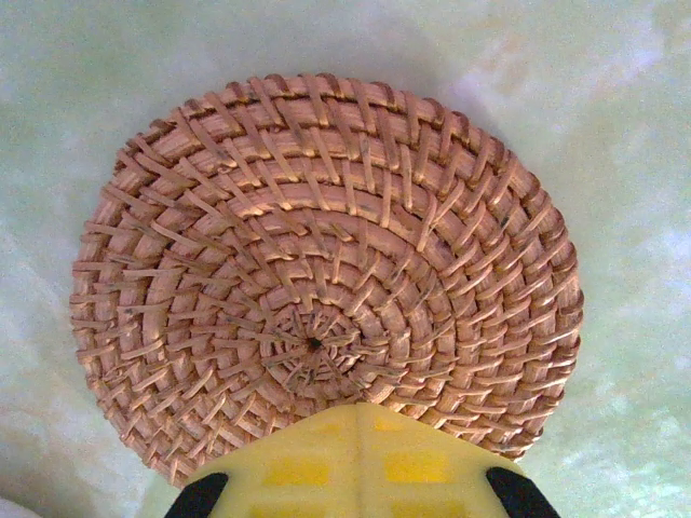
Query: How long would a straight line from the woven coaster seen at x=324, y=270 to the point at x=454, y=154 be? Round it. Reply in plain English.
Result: The segment joining the woven coaster seen at x=324, y=270 and the point at x=454, y=154 has a length of 3 centimeters.
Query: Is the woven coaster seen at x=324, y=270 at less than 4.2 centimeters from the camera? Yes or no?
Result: No
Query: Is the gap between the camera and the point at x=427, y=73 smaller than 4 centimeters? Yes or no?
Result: No
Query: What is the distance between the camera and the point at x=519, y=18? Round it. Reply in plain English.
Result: The range from the camera to the point at x=519, y=18 is 7 centimeters.
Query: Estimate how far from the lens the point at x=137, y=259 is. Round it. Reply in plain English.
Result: Seen from the camera, the point at x=137, y=259 lies at a depth of 8 centimeters.
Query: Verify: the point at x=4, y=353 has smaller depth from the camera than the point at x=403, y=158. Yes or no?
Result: No
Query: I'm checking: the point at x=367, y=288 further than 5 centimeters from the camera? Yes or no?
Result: Yes
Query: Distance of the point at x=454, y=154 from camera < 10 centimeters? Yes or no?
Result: Yes
